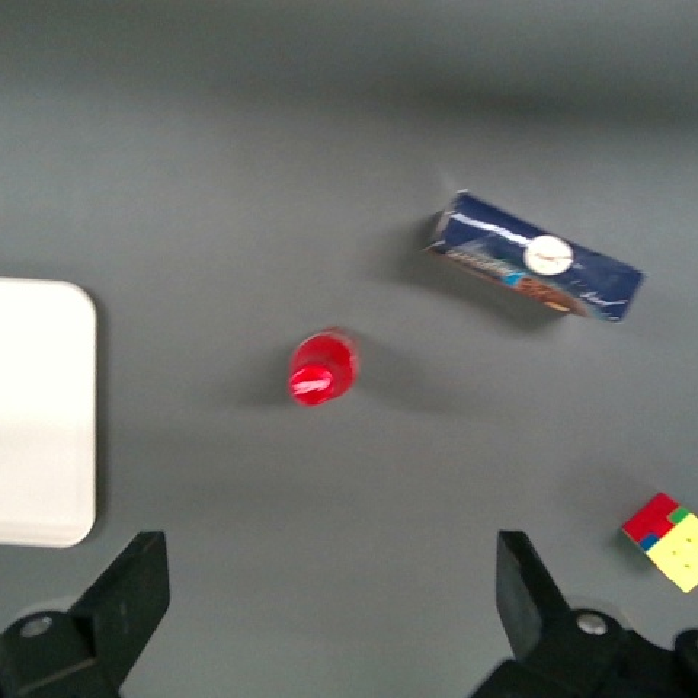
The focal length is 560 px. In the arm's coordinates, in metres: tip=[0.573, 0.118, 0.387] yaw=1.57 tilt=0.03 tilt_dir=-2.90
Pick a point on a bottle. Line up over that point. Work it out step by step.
Bottle: pixel (323, 362)
Spot straight below the gripper: (354, 379)
Offset right in the image ≈ -0.020 m
Offset up in the image ≈ 0.021 m
Image right, in the arm's axes = (cos(yaw), sin(yaw)) = (cos(1.57), sin(1.57)) = (0.001, 1.000)
Image up, in the arm's axes = (-sin(yaw), cos(yaw)) = (-1.000, 0.001)
Move = offset right × image right + offset up × image up = -0.020 × (0.001, 1.000) + 0.021 × (-1.000, 0.001) = (-0.021, -0.020) m
New position = tip + move = (0.573, 0.118) + (-0.021, -0.020) = (0.552, 0.098) m
Length of the move = √((-0.021)² + (-0.020)²) = 0.029 m
Lined up to begin with (within 0.02 m)? 0.029 ≥ 0.02, so no
